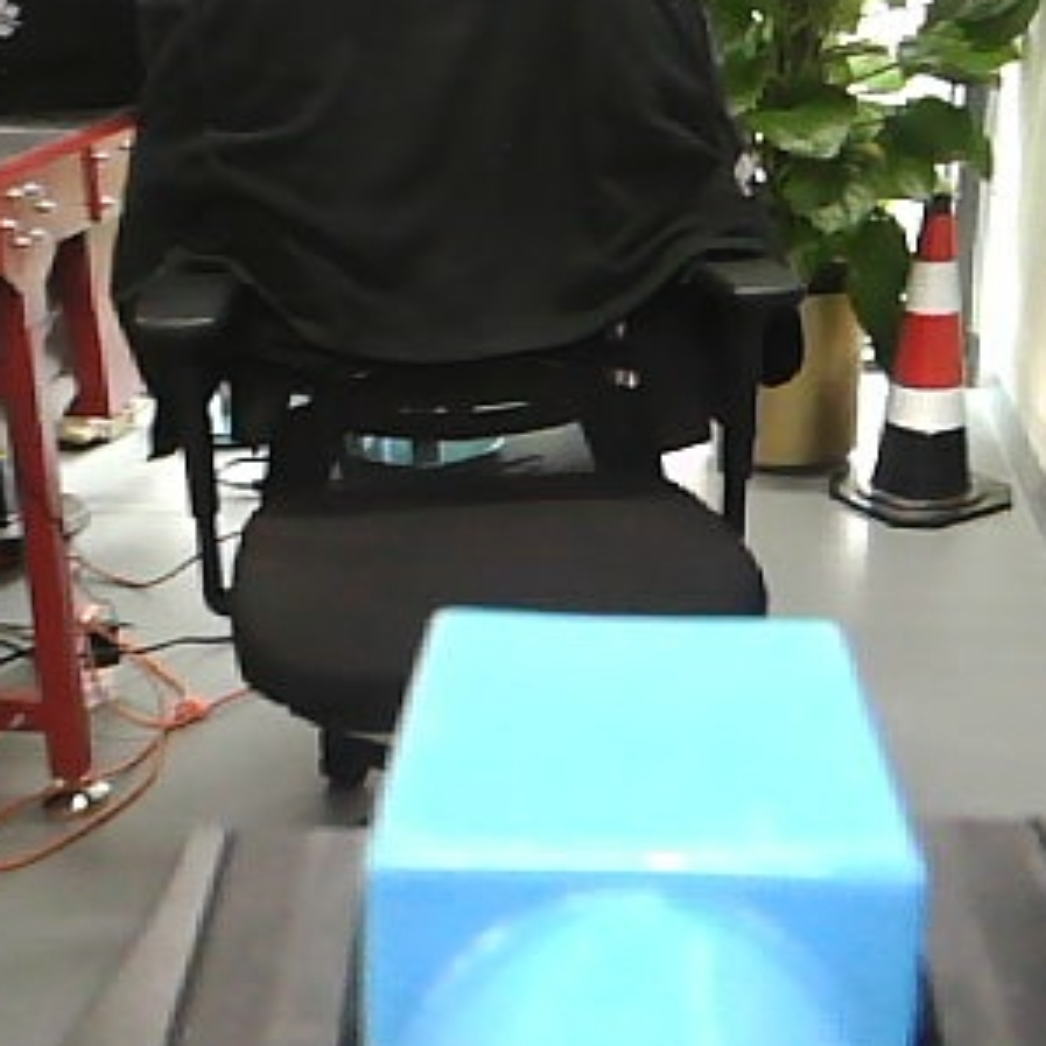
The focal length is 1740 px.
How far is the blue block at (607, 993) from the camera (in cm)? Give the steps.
True span ~ 2.9 cm
Edge pixels: (358, 993), (925, 993)
Span in pixels = 925 - 358 = 567 px
Distance from the camera = focal length * true span / span in pixels = 1740 * 2.9 / 567 = 8.9 cm
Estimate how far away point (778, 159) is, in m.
2.72
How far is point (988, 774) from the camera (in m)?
2.14
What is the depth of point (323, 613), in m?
1.56
